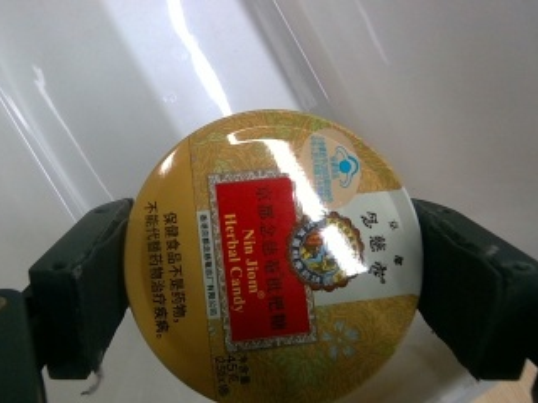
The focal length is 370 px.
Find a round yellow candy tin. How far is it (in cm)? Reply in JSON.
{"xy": [274, 245], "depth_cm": 7.5}
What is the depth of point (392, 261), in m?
0.077
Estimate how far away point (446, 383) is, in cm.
21.3
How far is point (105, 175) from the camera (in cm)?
18.8
